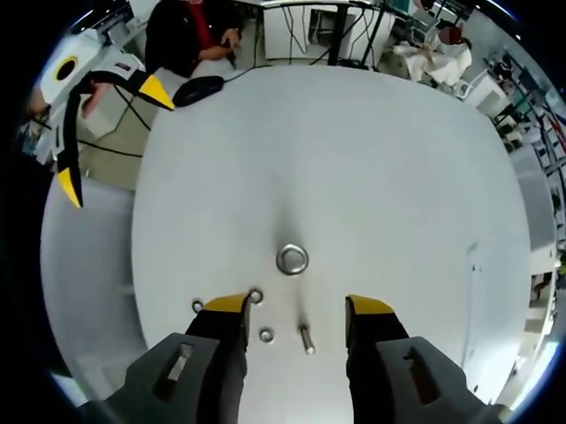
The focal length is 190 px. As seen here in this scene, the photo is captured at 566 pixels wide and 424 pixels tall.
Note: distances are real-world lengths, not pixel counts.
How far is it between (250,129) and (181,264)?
0.218 m

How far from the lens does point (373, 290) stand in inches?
8.18

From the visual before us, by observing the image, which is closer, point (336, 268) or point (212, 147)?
point (336, 268)

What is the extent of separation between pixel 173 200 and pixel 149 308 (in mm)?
167

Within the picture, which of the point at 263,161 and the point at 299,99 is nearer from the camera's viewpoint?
the point at 263,161

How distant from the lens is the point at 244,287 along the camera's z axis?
0.680 feet

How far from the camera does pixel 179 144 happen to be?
25.6 centimetres

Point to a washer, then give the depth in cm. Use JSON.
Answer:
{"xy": [265, 335], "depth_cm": 19.3}

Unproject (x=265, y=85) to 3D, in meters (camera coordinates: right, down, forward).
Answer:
(-0.044, -0.246, 0.289)

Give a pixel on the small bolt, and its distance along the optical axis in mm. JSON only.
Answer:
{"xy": [307, 338], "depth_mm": 163}

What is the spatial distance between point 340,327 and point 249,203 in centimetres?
19.2

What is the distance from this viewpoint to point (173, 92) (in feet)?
0.963

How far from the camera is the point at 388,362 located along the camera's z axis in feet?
0.138

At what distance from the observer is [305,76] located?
0.298 metres

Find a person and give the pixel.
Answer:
(190, 31)

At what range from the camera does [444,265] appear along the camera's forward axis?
21.5 cm

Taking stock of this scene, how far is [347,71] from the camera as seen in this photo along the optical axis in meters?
0.310

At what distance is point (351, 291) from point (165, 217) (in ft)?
0.876

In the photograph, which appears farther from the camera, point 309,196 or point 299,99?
point 299,99

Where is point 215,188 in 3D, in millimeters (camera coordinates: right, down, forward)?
(-99, -37, 237)
